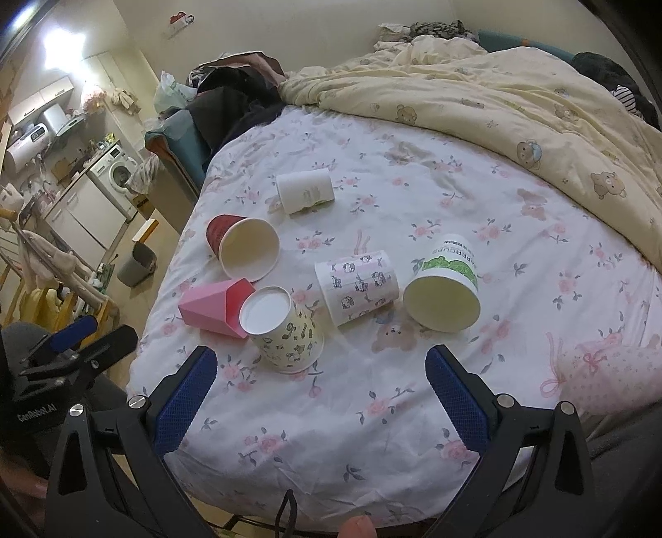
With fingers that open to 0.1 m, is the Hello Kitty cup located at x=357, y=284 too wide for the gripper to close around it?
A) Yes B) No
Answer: B
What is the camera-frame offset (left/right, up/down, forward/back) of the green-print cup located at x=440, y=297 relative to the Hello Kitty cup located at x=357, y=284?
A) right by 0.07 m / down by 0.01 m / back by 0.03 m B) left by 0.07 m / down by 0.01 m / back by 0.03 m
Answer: A
